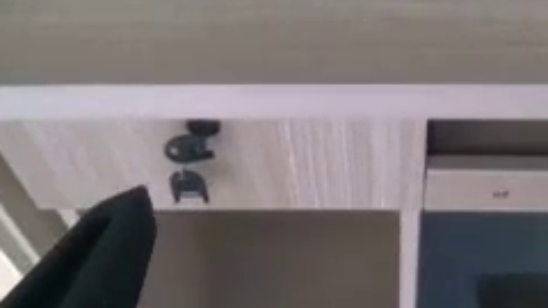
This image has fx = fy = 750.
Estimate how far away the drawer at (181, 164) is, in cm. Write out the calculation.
Real size ~ 28.3 cm
Endpoints: (10, 164), (421, 164)
Apparent size = 421 - 10 = 411 px
Distance = focal length * real size / apparent size = 750 * 28.3 / 411 = 51.6 cm
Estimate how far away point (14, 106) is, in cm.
44.7
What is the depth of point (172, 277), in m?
0.859
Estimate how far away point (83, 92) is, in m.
0.438
